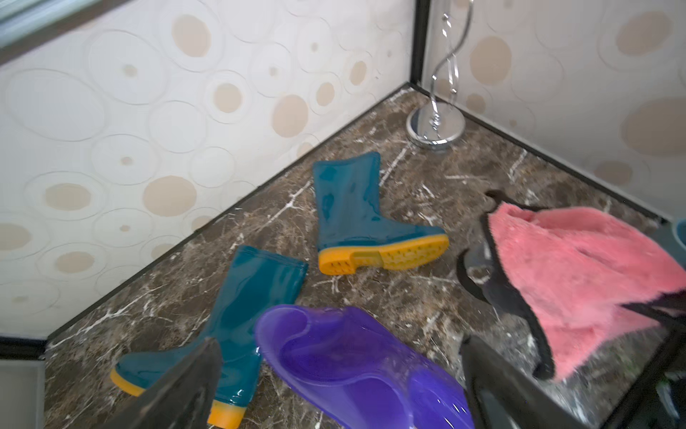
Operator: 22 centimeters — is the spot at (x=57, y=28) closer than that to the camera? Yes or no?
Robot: No.
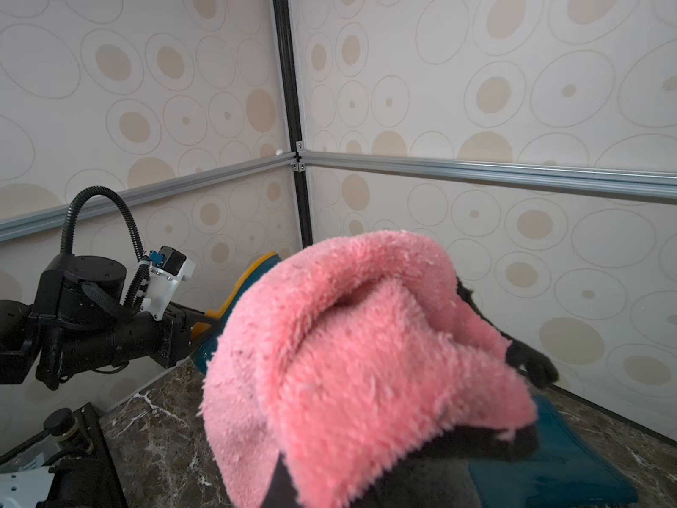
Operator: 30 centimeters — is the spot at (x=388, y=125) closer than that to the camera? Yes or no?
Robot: No.
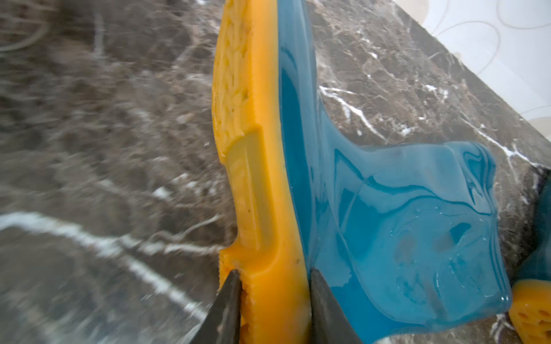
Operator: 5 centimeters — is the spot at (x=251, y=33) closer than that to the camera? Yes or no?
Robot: No.
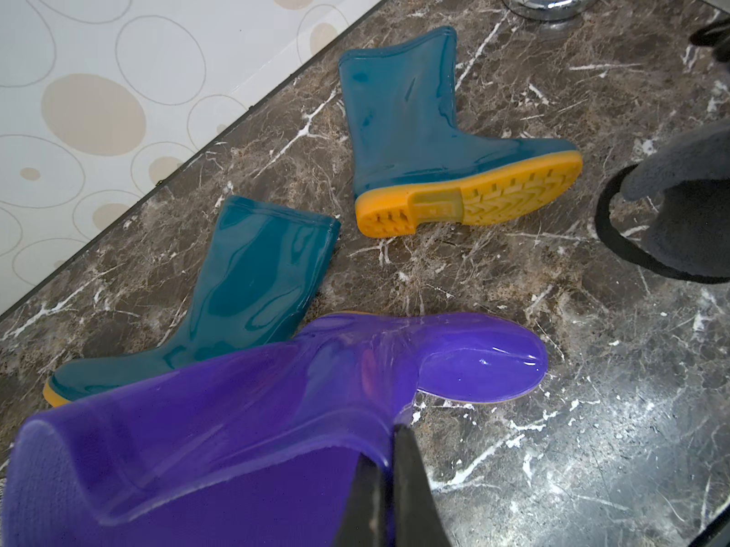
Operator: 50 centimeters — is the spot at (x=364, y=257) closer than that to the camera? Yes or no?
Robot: Yes.
